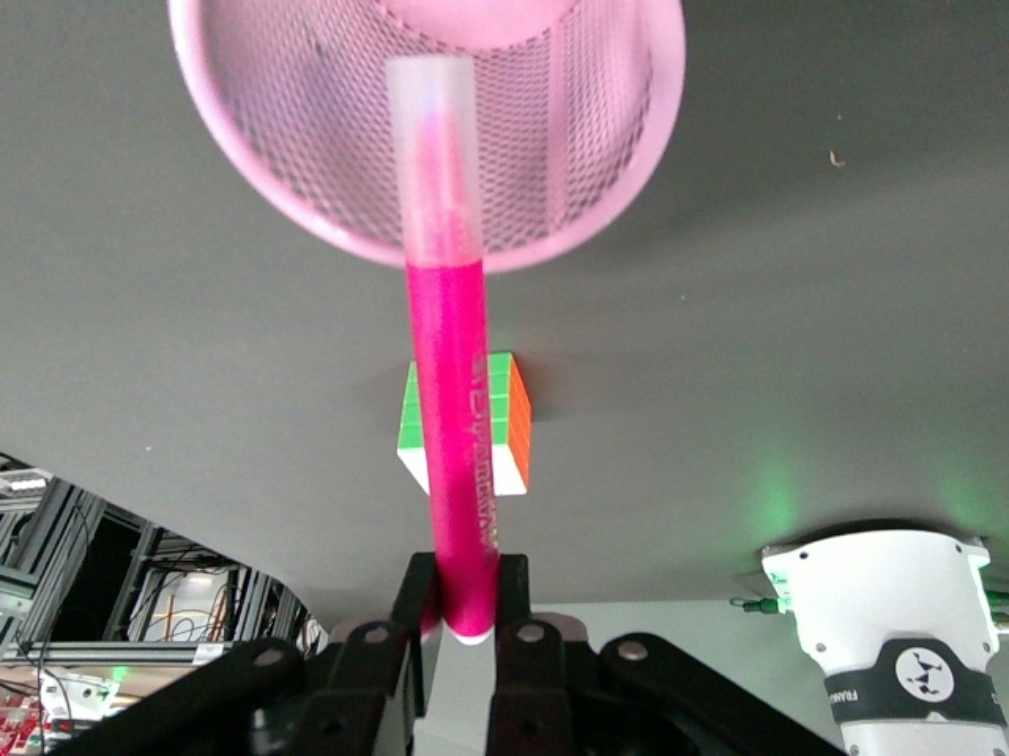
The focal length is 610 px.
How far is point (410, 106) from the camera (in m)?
0.111
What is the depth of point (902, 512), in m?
0.494
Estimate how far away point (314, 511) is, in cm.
56.0
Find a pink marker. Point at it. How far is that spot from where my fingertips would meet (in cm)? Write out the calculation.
Where the fingertips would meet: pixel (471, 615), depth ≈ 16.4 cm
Pink marker: pixel (432, 90), depth ≈ 10.9 cm
Ahead = object depth − fingertip depth = 10.9 − 16.4 = -5.5 cm
Right of the fingertips ≈ -0.3 cm
Down from the fingertips ≈ -11.5 cm
Straight-line distance = √(ahead² + right² + down²) = √((-5.5)² + (-0.3)² + (-11.5)²) = 12.8 cm
